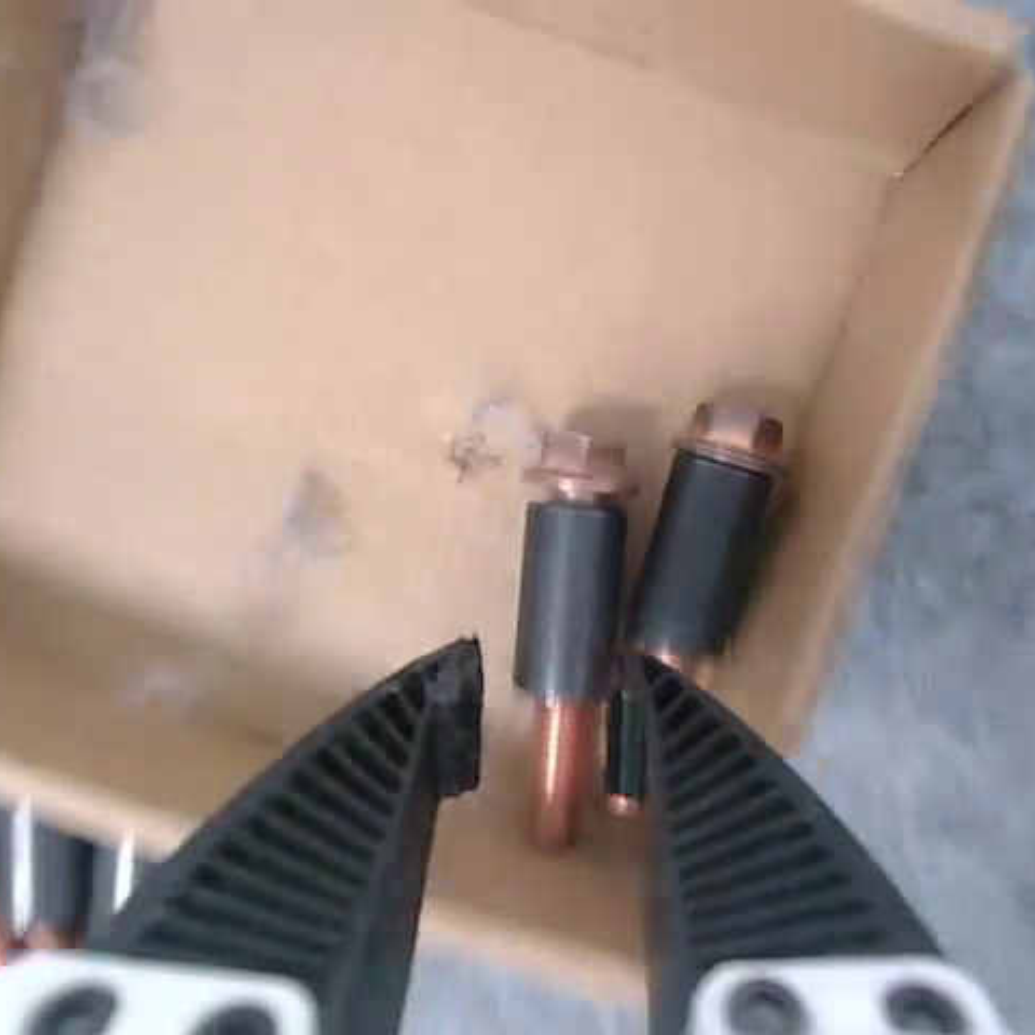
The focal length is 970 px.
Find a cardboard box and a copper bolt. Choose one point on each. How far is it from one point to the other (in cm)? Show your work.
Cardboard box: pixel (173, 512), depth ≈ 18.7 cm
Copper bolt: pixel (561, 723), depth ≈ 17.4 cm
Difference across the image ≈ 8.4 cm
Depth difference = 18.7 - 17.4 = 1.3 cm
Distance = √(difference across the image² + depth difference²) = √(8.4² + 1.3²) = 8.5 cm
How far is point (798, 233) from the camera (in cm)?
19.2
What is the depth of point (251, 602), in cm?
18.5
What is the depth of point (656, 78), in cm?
19.3
